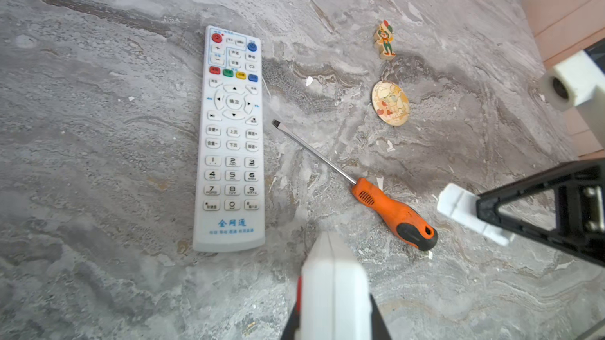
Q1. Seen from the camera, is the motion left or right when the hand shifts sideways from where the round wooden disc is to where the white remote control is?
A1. left

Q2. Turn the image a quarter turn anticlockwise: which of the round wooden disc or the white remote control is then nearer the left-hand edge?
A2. the round wooden disc

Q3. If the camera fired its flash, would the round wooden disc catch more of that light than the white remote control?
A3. no

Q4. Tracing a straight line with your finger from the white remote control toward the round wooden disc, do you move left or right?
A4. right

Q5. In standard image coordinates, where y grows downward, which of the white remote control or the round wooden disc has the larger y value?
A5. the white remote control

